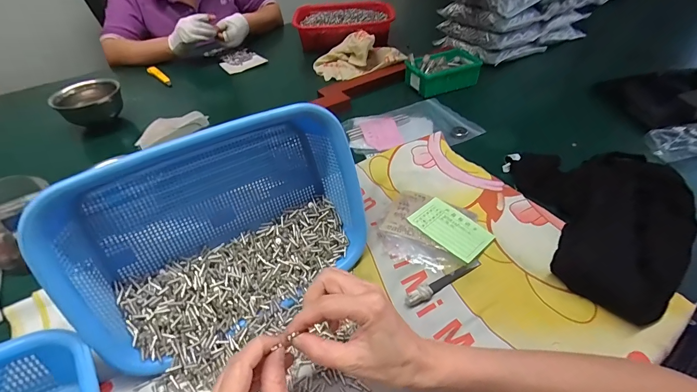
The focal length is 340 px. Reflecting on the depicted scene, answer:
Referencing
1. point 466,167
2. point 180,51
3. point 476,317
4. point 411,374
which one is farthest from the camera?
point 180,51

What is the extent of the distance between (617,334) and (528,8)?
2.355ft

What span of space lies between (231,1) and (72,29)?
49.4 cm

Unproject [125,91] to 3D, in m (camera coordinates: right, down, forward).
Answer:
(-0.635, -0.296, 0.972)

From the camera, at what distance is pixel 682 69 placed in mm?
692

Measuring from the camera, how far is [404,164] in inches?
22.01

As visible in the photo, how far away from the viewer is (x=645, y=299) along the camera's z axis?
36.0cm

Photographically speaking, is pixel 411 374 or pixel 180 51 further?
pixel 180 51

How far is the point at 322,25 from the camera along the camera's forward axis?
949 mm

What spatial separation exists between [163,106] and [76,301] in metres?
0.815

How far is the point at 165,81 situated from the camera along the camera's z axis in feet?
2.818

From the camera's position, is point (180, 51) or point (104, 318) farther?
point (180, 51)

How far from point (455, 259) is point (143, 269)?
346 millimetres

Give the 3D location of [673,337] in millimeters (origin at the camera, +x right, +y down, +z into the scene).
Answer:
(306, 133, 323)

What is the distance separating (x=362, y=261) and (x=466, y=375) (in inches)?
7.71

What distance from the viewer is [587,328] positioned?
1.128ft

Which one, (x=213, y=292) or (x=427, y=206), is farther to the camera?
(x=427, y=206)

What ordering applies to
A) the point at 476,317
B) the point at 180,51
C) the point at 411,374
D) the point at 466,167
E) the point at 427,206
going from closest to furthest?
the point at 411,374 < the point at 476,317 < the point at 427,206 < the point at 466,167 < the point at 180,51

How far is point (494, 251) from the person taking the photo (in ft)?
1.400

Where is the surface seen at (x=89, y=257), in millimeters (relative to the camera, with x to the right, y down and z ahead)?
(-247, 58, 326)

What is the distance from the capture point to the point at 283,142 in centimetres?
41.0

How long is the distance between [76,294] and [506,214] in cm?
48.6

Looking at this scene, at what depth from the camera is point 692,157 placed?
0.510m
